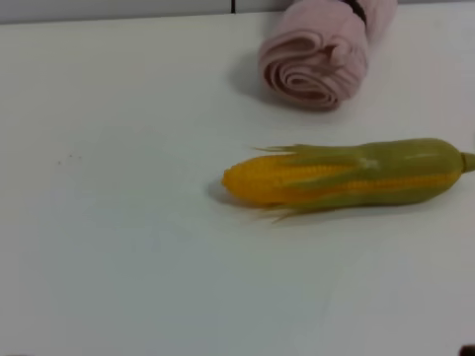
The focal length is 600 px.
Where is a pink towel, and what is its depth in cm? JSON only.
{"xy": [314, 56], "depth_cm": 47.8}
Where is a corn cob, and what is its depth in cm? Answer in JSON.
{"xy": [305, 178], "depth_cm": 43.2}
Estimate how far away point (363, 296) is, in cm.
40.2
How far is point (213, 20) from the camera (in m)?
0.636
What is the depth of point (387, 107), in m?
0.536
